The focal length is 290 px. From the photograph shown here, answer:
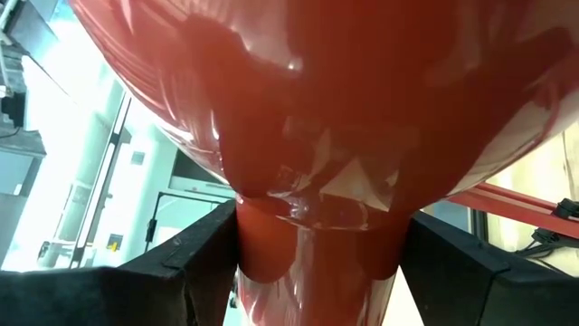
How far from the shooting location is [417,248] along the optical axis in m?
0.087

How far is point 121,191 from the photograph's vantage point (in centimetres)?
378.7

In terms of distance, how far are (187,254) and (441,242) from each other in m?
0.063

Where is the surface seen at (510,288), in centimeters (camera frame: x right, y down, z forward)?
(4.2, 2.4, 5.6)

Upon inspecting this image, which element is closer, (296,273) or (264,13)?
(264,13)

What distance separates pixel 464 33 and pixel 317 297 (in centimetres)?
7.1

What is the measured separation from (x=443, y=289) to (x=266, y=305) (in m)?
0.050

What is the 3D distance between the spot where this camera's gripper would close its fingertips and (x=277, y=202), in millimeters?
44

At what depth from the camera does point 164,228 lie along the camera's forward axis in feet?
12.513

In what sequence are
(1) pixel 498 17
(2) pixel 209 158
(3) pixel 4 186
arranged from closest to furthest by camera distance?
(1) pixel 498 17
(2) pixel 209 158
(3) pixel 4 186

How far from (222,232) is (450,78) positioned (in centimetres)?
6.4

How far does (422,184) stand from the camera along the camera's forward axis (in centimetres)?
6.0

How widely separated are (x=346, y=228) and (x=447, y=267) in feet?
0.093

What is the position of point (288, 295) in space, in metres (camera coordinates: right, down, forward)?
(-0.001, 0.037, 0.084)

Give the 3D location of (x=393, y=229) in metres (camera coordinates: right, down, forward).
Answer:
(0.027, 0.017, 0.078)

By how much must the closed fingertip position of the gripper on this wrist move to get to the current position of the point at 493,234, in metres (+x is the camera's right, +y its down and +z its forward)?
(0.377, 0.112, 0.447)

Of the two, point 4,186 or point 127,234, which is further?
point 127,234

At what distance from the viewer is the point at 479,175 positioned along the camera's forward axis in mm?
61

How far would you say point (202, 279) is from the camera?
65mm

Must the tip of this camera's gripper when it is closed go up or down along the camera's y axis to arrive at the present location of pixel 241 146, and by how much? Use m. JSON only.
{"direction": "up", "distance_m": 0.023}

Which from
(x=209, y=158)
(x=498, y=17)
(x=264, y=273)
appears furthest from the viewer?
(x=264, y=273)

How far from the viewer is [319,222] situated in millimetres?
71

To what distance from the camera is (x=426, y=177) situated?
0.059m

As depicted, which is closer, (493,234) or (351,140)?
(351,140)

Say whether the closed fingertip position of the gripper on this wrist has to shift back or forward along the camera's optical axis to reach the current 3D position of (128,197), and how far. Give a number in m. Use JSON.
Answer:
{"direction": "forward", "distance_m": 3.686}

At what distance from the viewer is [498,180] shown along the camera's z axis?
22.38 inches

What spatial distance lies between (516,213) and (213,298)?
0.199 m
